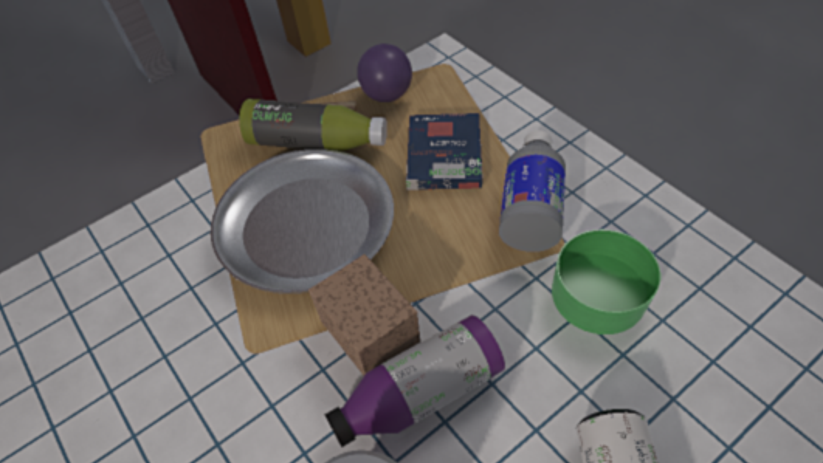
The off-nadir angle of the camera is 38 degrees.
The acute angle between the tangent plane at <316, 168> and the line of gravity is 65 degrees.
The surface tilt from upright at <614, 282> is 90 degrees.
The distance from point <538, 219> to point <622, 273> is 10 cm.
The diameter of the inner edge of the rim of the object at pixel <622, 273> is 9 cm.
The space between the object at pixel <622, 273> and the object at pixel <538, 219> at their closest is 1 cm.
